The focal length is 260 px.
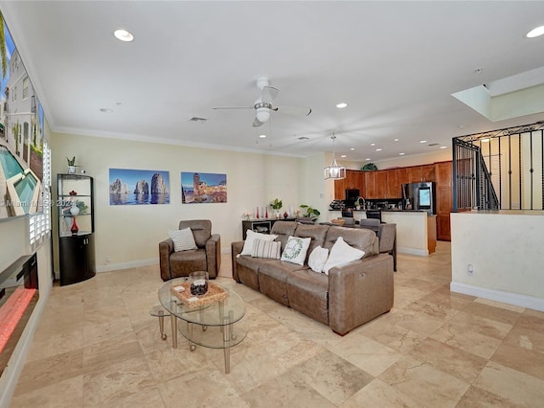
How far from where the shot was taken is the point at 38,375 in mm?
2011

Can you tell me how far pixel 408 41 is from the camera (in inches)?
98.0

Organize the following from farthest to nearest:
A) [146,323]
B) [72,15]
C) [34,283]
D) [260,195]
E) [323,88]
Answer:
[260,195]
[323,88]
[146,323]
[34,283]
[72,15]

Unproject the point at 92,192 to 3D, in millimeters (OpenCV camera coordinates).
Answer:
(-3459, -229, 4826)

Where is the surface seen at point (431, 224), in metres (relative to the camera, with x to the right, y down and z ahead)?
(3.76, 0.49, 6.41)

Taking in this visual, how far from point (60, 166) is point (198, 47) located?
3965 millimetres

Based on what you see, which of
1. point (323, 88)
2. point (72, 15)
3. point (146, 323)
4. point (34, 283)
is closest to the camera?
point (72, 15)

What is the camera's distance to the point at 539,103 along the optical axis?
4.43 m

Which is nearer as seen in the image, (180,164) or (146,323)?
(146,323)

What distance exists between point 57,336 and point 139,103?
3.03m

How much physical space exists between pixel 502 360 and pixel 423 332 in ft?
1.91

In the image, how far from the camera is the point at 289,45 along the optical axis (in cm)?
245

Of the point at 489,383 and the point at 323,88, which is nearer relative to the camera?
the point at 489,383

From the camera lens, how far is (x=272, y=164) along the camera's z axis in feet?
25.2

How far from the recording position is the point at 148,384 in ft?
6.36

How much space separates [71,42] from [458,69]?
13.1 feet

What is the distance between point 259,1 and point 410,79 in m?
2.22

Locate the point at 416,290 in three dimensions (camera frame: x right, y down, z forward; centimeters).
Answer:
(209, 126, 392)

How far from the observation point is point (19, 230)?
7.43 ft

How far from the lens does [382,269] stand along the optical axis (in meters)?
3.03

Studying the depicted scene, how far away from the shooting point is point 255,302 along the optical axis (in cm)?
349

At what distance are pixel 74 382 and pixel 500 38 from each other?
185 inches
